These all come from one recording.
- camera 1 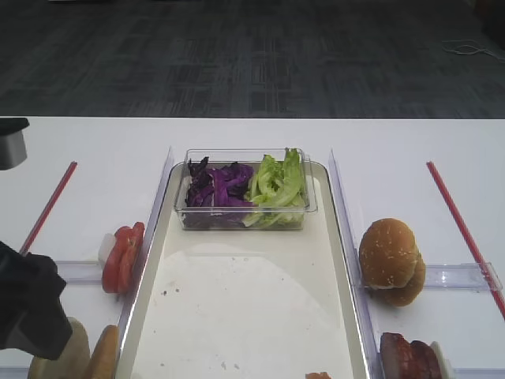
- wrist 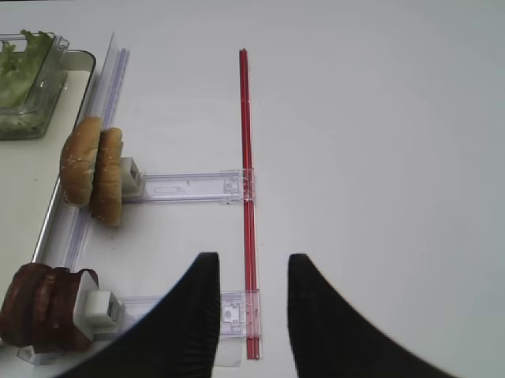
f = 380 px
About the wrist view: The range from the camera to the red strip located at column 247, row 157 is 417 mm.
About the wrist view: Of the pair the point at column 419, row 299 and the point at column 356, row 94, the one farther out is the point at column 356, row 94.
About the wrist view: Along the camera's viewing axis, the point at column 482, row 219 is 377 mm out.
